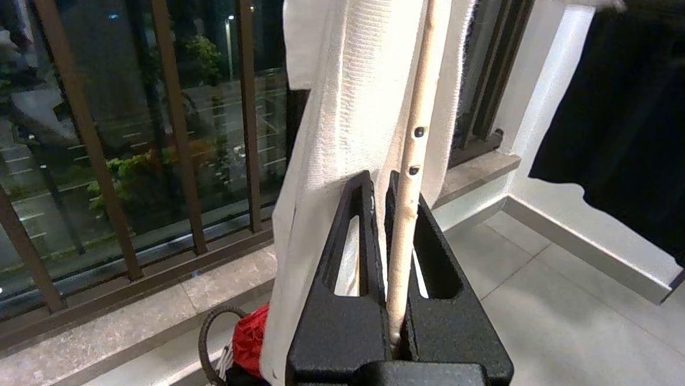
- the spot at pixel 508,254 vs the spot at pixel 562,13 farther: The spot at pixel 508,254.
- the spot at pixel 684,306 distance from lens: 48.1 inches.
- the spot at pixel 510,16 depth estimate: 41.9 inches.
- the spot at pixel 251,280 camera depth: 32.5 inches.
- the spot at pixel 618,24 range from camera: 23.6 inches.
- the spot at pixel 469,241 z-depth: 55.1 inches.
